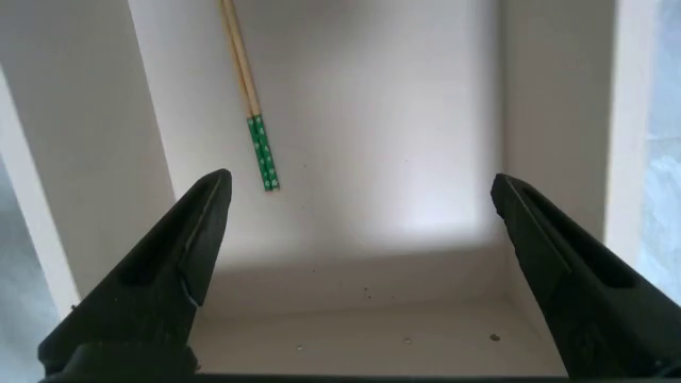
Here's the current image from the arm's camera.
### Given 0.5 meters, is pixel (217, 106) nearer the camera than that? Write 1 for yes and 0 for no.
1

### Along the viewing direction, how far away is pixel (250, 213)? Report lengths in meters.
I'd say 0.333 meters.

